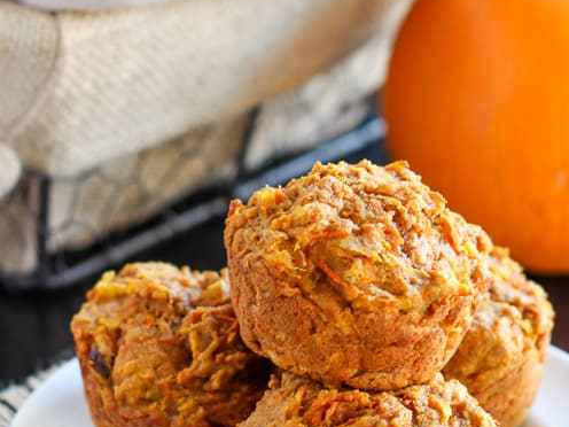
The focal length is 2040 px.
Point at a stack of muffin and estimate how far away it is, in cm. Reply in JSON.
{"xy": [327, 374], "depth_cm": 56.2}
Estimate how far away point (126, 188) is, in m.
0.828
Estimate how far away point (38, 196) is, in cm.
77.6
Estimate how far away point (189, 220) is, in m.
0.850
